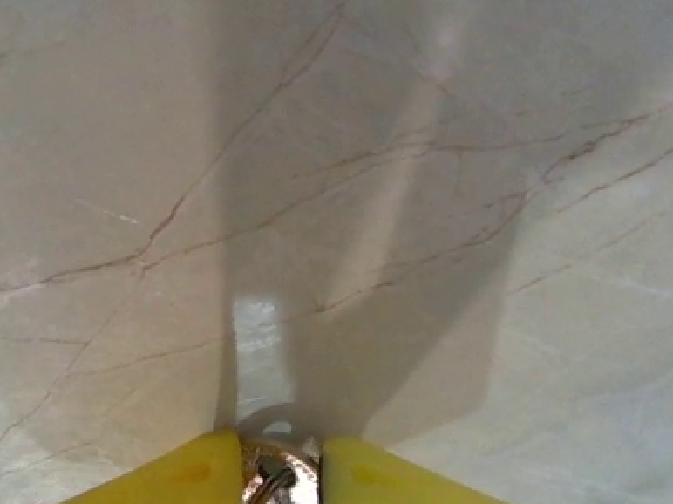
How much farther the key @ (279, 501) is than the surface at (255, 46) from the camera: 34 mm.
The direct distance between the key @ (279, 501) and the surface at (255, 46) works out to 65 mm.
The Euclidean distance from the surface at (305, 320) to the surface at (248, 459) measures 24 mm.
In this image, the surface at (471, 457) is behind the surface at (58, 255) by roughly 30 mm.
The camera sees the surface at (248, 459) at a depth of 94 mm.
Between the surface at (604, 422) and the surface at (217, 39), the object deeper in the scene is the surface at (604, 422).
